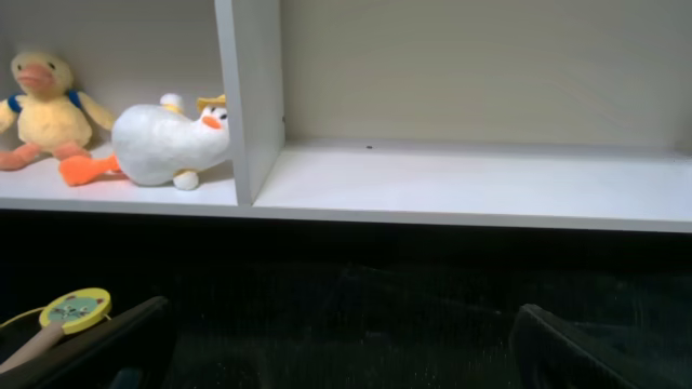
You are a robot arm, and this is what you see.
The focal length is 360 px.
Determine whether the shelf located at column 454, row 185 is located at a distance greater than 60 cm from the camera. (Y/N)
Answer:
N
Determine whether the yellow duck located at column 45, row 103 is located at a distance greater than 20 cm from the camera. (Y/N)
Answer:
Y
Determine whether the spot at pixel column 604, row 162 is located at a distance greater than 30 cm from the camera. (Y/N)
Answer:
Y
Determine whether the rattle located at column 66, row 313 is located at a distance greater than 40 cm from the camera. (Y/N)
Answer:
N
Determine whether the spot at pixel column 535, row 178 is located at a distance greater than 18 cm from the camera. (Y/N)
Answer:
Y
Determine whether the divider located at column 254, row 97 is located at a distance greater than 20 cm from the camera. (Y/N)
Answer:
Y
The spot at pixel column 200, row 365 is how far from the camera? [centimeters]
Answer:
27.1 cm
